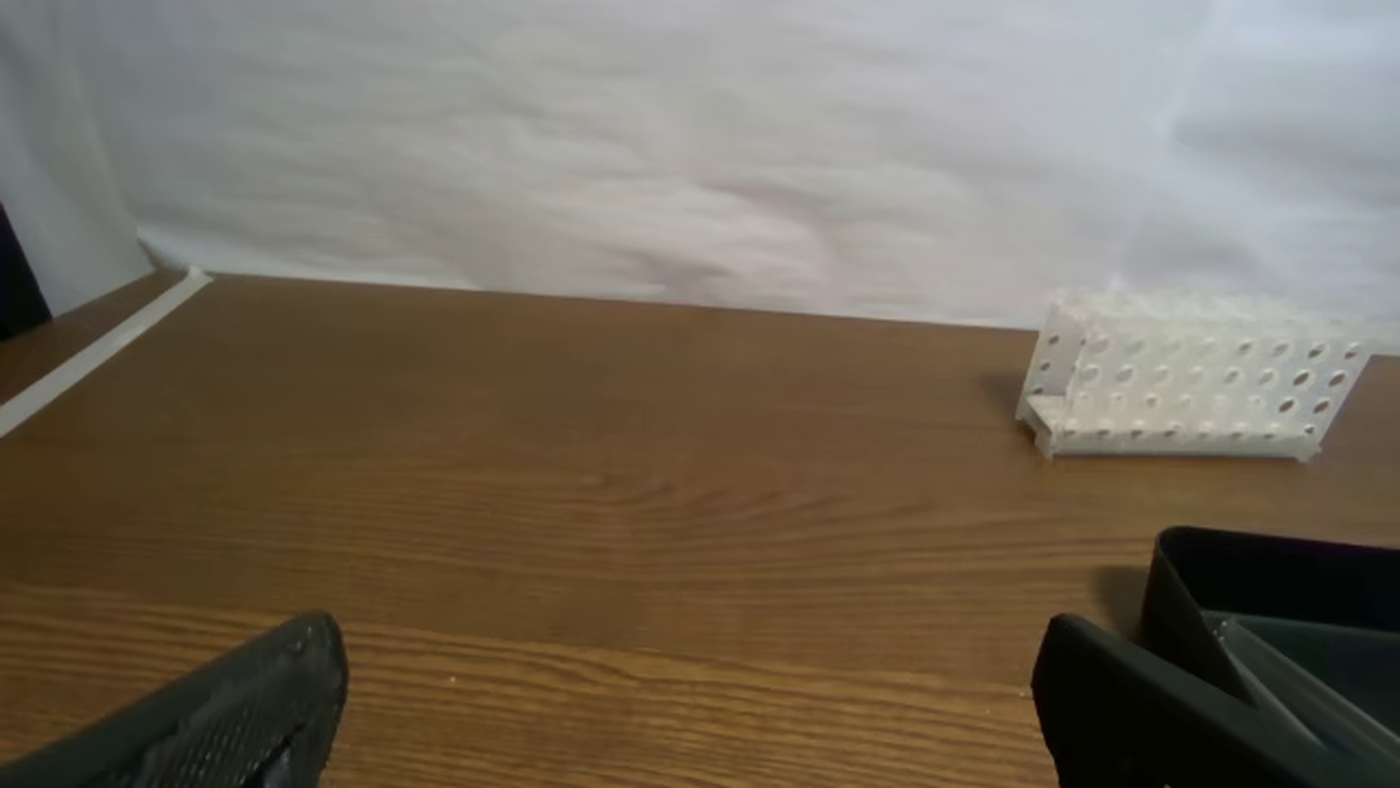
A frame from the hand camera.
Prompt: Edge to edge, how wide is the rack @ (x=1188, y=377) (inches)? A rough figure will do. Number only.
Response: 4

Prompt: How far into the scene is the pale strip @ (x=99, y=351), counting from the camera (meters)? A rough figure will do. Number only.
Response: 0.53

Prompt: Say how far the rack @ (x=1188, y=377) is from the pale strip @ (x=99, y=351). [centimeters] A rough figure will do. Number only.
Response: 76

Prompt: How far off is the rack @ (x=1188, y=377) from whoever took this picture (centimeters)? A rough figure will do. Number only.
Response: 42

